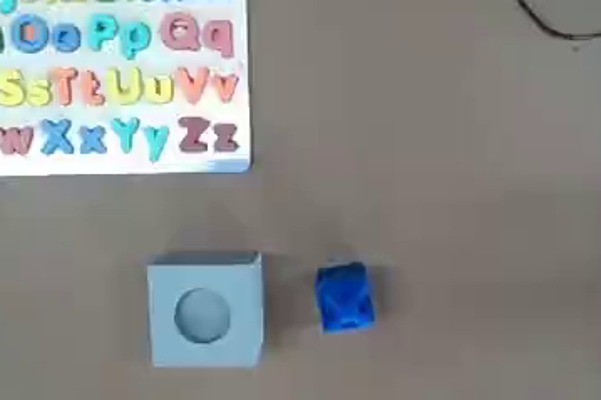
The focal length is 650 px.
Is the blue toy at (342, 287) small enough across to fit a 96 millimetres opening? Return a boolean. true
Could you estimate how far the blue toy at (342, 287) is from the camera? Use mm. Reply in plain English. Around 565 millimetres.
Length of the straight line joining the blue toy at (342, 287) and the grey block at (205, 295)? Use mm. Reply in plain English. About 119 millimetres.
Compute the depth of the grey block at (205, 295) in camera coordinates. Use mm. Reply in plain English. I'd estimate 564 millimetres.
